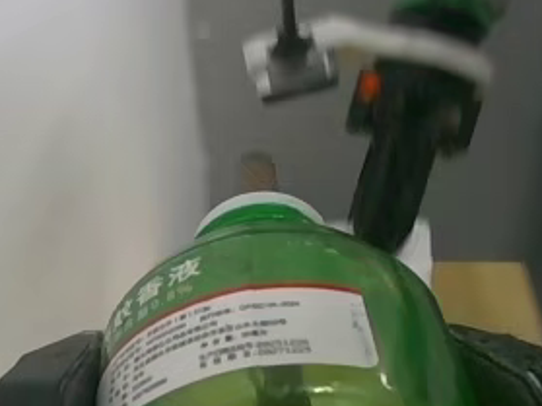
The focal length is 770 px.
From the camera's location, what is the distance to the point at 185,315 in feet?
0.251

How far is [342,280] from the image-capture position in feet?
0.261

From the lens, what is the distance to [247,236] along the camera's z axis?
8.6 cm

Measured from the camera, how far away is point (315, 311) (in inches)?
2.93

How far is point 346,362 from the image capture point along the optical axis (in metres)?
0.070

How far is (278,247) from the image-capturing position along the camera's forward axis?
3.29 inches

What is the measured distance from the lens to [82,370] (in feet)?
0.258

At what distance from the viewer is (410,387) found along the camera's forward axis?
2.80 inches

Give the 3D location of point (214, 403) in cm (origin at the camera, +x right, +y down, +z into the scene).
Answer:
(-0.5, 1.8, 6.8)

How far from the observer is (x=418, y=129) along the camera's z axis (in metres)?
0.345

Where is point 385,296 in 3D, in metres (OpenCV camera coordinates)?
(0.012, 0.010, 0.080)

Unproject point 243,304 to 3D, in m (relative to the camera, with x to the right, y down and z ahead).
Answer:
(-0.003, 0.010, 0.075)
